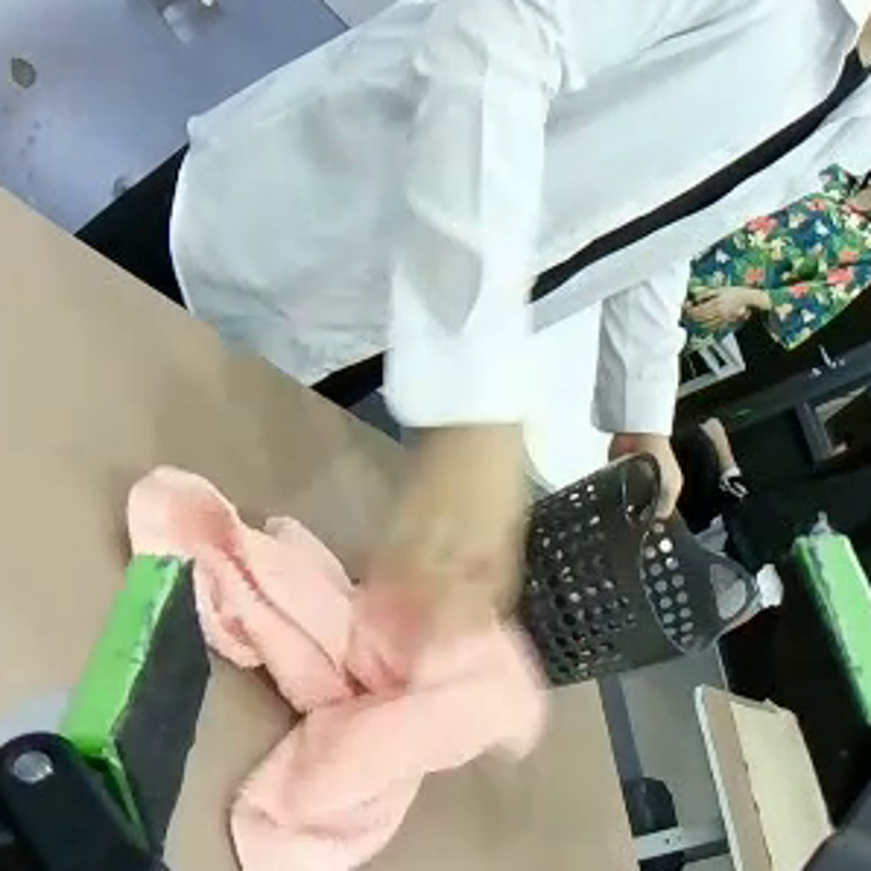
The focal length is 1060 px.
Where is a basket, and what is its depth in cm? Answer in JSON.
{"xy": [626, 591], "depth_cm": 98.5}
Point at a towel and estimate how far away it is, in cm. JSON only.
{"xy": [398, 702], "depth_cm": 71.9}
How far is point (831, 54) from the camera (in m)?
0.801
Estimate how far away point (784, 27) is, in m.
0.777
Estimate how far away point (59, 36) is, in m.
2.325
